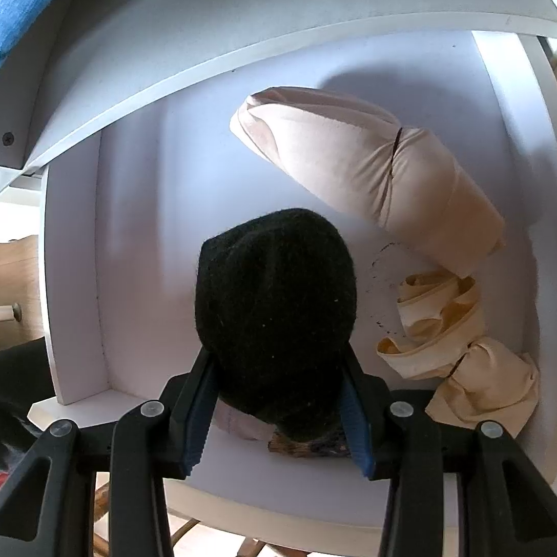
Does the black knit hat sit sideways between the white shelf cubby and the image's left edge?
no

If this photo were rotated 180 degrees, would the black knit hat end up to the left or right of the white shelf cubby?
left

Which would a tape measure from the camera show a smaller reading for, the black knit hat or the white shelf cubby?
the black knit hat

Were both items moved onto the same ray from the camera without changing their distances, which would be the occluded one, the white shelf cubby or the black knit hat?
the white shelf cubby

